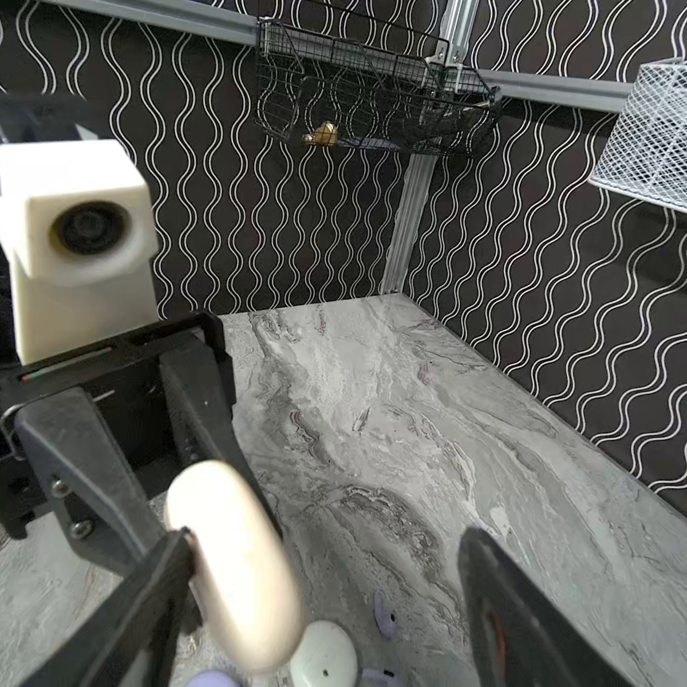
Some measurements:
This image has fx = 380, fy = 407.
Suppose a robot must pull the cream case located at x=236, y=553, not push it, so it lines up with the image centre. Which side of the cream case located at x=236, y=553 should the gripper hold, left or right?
Right.

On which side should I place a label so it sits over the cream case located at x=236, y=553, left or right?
Left.

